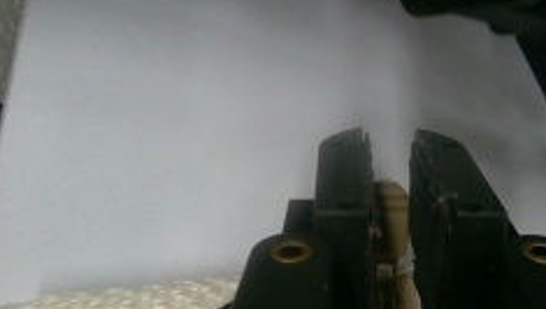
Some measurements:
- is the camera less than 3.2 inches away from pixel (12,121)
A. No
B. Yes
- A. No
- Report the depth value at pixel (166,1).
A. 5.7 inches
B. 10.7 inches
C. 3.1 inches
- A. 5.7 inches
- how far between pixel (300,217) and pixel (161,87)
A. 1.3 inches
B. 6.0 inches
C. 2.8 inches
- C. 2.8 inches
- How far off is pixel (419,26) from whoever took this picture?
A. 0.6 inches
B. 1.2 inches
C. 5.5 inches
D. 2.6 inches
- C. 5.5 inches
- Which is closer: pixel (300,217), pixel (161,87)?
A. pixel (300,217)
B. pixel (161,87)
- A. pixel (300,217)
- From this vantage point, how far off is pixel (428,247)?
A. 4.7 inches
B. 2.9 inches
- B. 2.9 inches
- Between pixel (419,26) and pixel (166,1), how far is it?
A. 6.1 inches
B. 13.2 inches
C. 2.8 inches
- C. 2.8 inches
